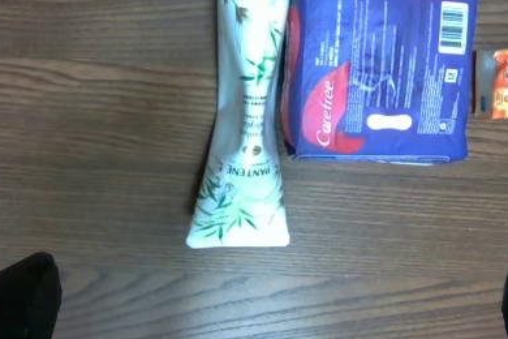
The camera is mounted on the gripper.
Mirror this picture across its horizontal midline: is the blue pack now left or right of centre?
right

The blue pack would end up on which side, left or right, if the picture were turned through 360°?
right

